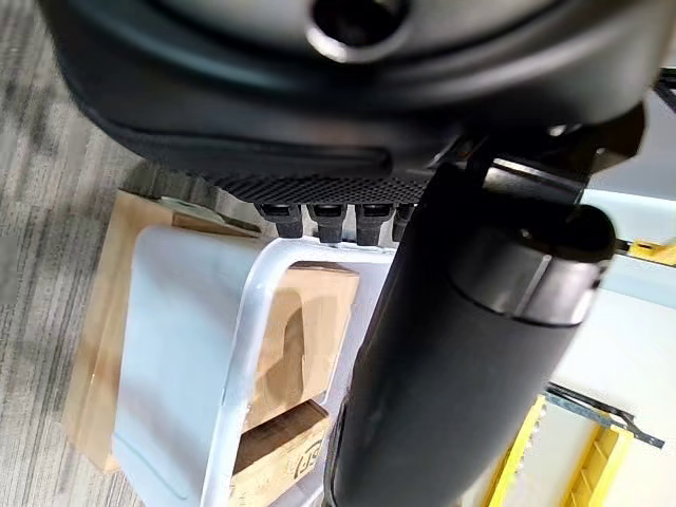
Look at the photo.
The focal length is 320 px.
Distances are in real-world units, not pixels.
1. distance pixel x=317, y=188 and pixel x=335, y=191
5 mm
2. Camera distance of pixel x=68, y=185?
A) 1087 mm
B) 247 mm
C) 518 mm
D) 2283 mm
C) 518 mm
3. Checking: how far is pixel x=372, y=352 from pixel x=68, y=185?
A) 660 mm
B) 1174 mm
A) 660 mm
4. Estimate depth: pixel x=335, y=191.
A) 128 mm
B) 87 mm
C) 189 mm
B) 87 mm
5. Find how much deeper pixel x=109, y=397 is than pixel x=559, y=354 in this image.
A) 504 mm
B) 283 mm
A) 504 mm
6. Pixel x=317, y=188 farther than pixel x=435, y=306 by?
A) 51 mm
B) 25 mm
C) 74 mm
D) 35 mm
B) 25 mm
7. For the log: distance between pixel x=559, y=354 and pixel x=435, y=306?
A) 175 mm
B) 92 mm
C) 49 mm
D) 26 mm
D) 26 mm
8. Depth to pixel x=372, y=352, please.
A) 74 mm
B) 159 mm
A) 74 mm
